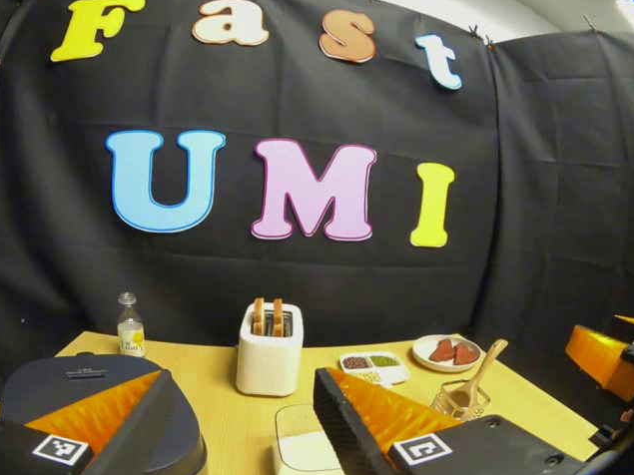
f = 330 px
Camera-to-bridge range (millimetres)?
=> not visible
Where in the image do you see the white toaster, and how far from the camera (in millimetres)?
=> (270, 351), 568mm
